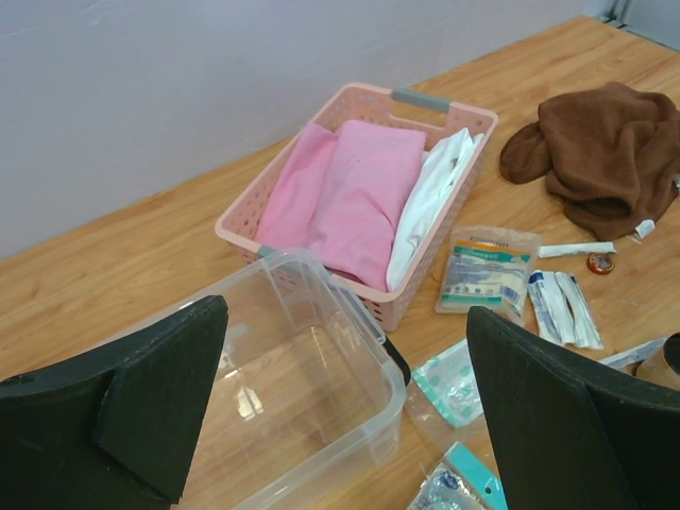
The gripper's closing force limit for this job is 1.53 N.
1. Tell me how much farther the gripper must advance to line up with the spot at column 276, row 372. (in meters) Leave out the unit.
0.095
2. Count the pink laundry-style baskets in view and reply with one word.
One
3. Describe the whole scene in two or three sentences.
A pink basket holding folded pink and white fabric sits on a wood-grain surface next to a clear, empty-looking plastic bin. To the right are a crumpled brown cloth and several small packaged items, some in clear plastic. Two dark gripper fingers reach in from the bottom of the view, and a pale wall is behind.
4. Would you say the spot at column 276, row 372 is left or right of the gripper?
left
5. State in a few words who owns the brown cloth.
Can't tell from the photo.
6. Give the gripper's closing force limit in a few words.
1.53 N
